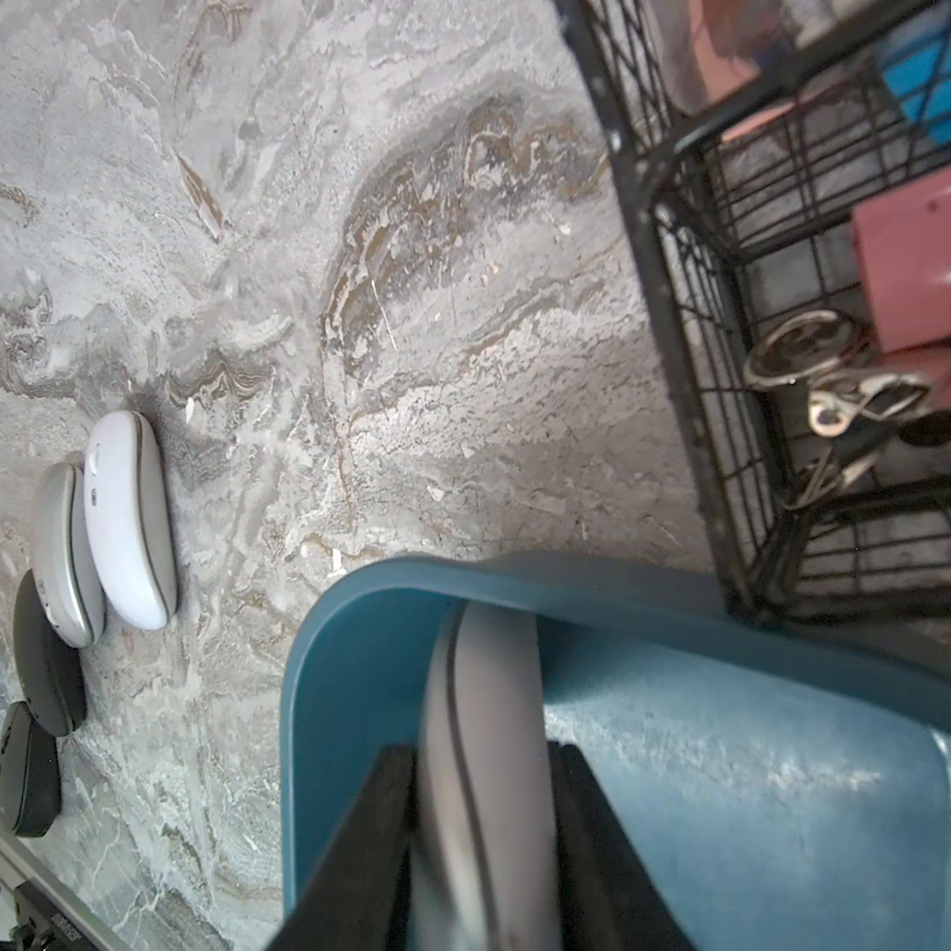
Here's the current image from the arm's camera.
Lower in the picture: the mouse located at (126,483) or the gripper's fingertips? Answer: The gripper's fingertips
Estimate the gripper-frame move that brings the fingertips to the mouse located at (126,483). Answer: Left 180 mm, down 37 mm and forward 171 mm
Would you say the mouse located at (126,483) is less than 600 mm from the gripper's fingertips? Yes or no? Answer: Yes
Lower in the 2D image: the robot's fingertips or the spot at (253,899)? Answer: The spot at (253,899)
